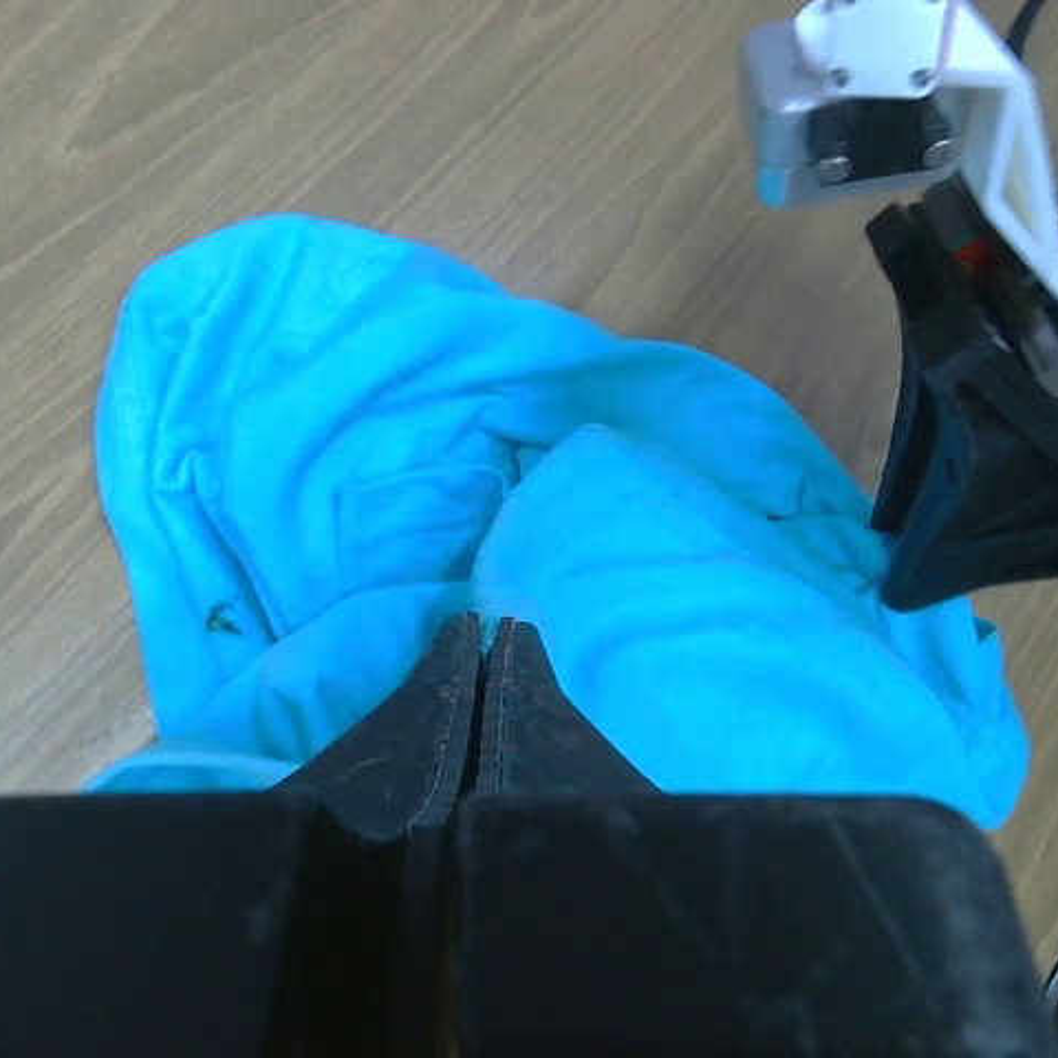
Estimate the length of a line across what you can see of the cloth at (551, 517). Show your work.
Physical size ≈ 24.8 cm
Opposite edges: (105, 499), (869, 530)
Size in the image = sqrt((869 - 105)^2 + (530 - 499)^2) = 765 px
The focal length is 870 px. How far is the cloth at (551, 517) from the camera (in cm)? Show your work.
Depth = focal length * physical size / size in the image = 870 * 24.8 / 765 = 28.2 cm
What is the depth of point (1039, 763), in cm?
34.7
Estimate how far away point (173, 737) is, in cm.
25.6
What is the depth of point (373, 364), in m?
0.25
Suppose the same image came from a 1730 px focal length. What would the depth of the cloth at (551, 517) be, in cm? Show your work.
Depth = focal length * physical size / size in the image = 1730 * 24.8 / 765 = 56.1 cm
